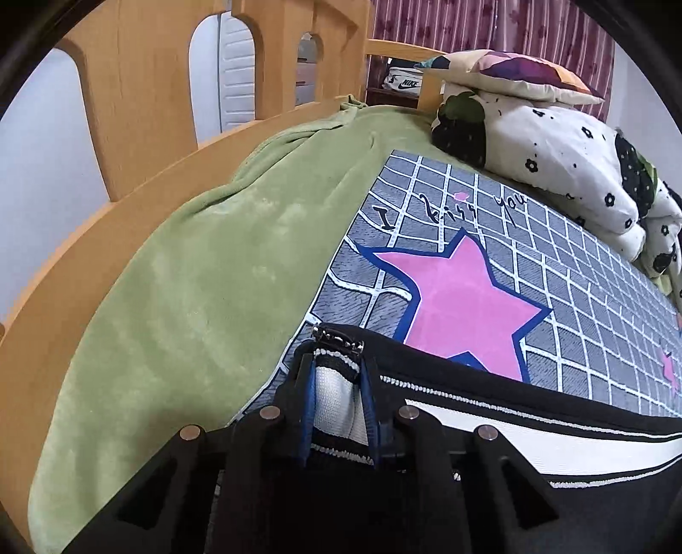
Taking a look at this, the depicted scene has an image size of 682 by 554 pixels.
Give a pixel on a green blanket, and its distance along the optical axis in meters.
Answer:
(192, 277), 0.171 meters

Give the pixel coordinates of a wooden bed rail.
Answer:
(128, 106)

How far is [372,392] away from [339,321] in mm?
69

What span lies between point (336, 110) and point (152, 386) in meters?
0.71

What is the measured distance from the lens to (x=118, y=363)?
0.12 metres

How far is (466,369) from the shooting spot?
131 millimetres

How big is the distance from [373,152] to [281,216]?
0.20 meters

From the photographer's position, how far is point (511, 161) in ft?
1.12

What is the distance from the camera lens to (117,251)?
15.5cm

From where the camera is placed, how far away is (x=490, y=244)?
0.761 feet

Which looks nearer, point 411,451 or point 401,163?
point 411,451

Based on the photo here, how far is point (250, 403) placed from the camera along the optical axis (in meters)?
0.12

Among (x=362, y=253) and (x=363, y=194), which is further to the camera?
(x=363, y=194)

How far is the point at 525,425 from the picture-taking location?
11.0cm

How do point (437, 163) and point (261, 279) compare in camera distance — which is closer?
point (261, 279)

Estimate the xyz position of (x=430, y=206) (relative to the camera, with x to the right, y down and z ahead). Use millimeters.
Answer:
(104, -99, 266)

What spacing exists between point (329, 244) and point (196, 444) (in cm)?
17.2

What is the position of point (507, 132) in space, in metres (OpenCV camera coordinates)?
(0.291, -0.278, 0.311)

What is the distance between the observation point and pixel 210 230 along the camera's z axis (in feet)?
0.68

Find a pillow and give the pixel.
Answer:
[520, 72]
